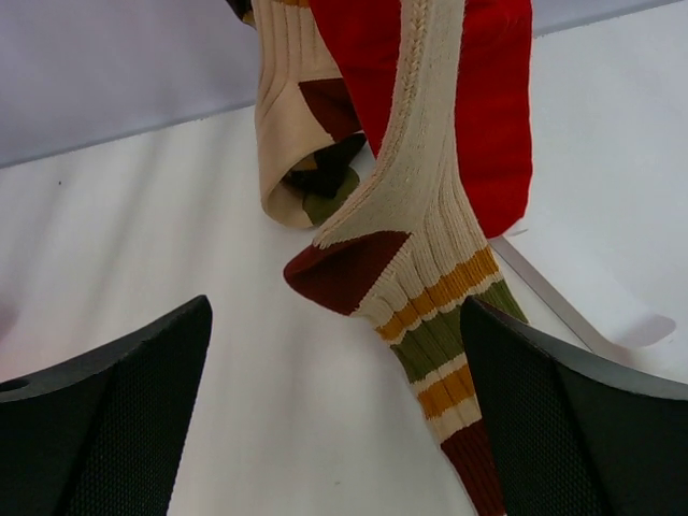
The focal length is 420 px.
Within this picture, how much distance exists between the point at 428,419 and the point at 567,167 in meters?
0.197

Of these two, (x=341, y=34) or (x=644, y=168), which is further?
(x=644, y=168)

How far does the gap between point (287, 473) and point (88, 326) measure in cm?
19.7

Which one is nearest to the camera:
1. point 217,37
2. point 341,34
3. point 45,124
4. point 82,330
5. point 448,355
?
point 341,34

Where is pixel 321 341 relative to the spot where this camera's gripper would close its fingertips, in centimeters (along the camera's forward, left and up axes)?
(11.3, 1.1, -3.2)

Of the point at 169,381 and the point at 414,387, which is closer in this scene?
the point at 169,381

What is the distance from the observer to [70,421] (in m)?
0.072

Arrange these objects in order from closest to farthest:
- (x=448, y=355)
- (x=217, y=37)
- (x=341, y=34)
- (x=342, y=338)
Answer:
1. (x=341, y=34)
2. (x=448, y=355)
3. (x=342, y=338)
4. (x=217, y=37)

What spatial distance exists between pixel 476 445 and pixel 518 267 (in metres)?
0.103

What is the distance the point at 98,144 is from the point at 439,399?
17.94 inches

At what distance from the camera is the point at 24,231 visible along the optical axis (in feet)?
1.312

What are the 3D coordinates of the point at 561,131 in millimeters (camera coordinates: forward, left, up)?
(308, -159, 94)

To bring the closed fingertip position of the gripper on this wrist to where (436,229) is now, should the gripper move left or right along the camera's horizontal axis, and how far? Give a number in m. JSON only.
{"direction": "right", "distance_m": 0.041}

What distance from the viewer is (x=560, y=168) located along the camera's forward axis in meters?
0.290

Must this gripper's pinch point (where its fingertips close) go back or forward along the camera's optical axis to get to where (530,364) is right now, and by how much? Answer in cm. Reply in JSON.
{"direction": "back", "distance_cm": 5.1}

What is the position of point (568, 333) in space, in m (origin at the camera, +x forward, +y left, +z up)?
(0.227, -0.121, -0.040)

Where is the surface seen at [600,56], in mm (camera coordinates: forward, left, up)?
(340, -208, 166)

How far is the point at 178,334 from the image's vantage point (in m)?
0.120

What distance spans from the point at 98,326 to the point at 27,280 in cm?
10.7

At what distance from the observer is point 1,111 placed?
0.446 m

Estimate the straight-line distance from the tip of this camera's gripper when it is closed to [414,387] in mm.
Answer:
104

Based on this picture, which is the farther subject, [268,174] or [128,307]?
[128,307]

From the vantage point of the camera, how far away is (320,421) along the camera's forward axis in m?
0.235

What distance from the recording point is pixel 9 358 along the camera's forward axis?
0.317 meters

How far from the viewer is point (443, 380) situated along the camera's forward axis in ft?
0.736

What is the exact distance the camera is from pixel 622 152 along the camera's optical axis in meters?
0.285

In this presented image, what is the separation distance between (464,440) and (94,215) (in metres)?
0.366
